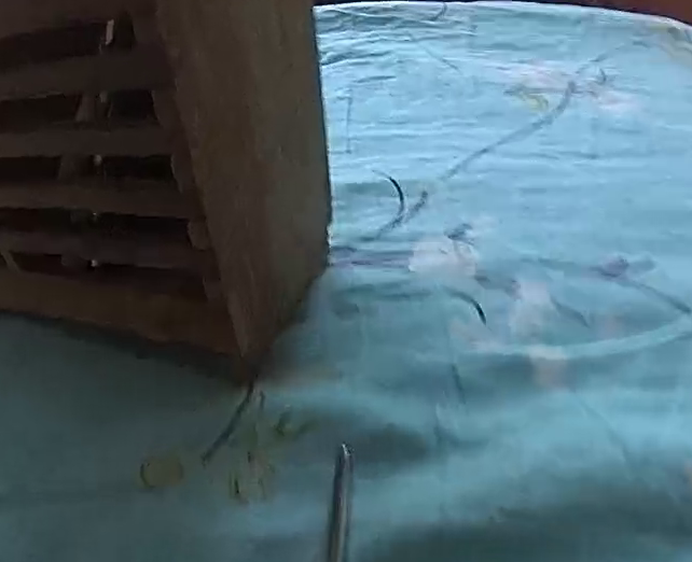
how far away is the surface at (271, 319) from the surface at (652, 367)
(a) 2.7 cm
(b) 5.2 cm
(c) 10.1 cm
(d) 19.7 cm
c
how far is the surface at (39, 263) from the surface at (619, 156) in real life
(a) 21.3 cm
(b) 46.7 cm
a
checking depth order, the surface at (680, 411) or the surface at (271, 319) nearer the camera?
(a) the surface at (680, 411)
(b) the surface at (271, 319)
a
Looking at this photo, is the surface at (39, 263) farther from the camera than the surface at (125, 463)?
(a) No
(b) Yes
b
